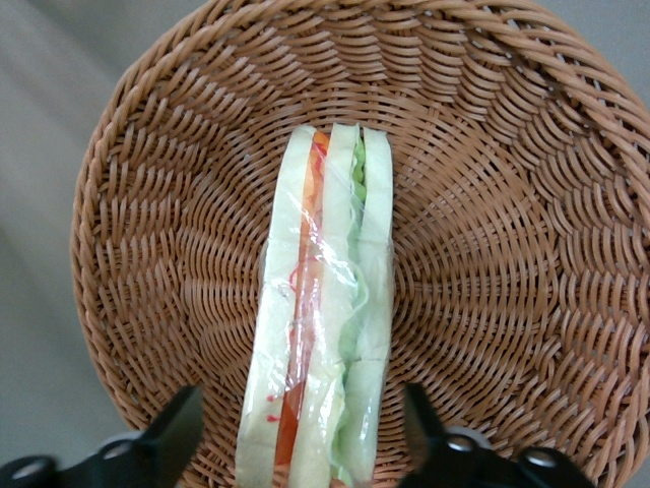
farther from lens, the sandwich @ (323,306) or point (495,168) ... point (495,168)
farther from lens, point (361,290) or the reddish-brown wicker basket @ (153,255) ... the reddish-brown wicker basket @ (153,255)
farther from lens, point (416,185) or point (530,92) ... point (416,185)
